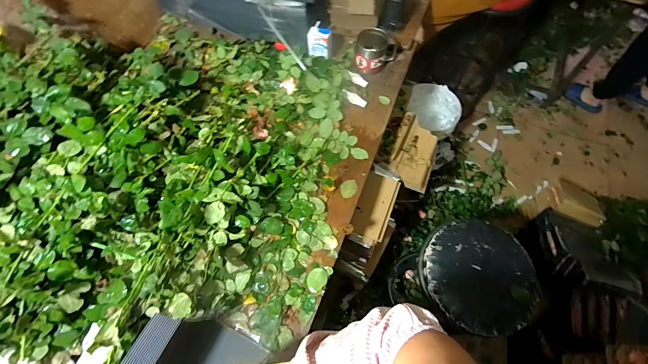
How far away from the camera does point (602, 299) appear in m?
0.891

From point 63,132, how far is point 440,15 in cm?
129.1

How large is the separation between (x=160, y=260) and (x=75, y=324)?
8.38 inches

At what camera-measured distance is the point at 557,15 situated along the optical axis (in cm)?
201.1

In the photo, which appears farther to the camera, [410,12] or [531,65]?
[531,65]

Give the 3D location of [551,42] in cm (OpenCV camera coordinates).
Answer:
(157.5, -96.6, 202.5)

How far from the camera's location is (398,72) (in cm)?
94.7

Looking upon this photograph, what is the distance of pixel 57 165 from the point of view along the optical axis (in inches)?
24.33

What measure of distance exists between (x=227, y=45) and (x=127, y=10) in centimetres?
33.8

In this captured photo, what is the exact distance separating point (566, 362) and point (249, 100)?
1.258 m

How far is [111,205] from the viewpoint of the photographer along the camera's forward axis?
2.086ft

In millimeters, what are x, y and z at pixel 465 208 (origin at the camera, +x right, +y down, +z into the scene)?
(703, 131, 1457)

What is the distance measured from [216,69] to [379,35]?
0.548 meters

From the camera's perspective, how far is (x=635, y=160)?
1.679 metres

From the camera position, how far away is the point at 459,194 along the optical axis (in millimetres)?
1568

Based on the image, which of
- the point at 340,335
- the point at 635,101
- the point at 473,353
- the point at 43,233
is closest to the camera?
the point at 340,335

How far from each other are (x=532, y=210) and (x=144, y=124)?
1703mm

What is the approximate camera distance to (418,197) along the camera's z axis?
1515 millimetres

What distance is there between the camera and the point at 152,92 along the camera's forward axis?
0.710 m

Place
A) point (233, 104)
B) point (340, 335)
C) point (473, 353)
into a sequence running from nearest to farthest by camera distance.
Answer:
point (340, 335), point (233, 104), point (473, 353)

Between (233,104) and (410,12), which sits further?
(410,12)

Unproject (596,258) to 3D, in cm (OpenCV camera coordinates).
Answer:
(106.8, 30.0, 114.9)

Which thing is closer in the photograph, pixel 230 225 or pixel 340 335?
pixel 340 335
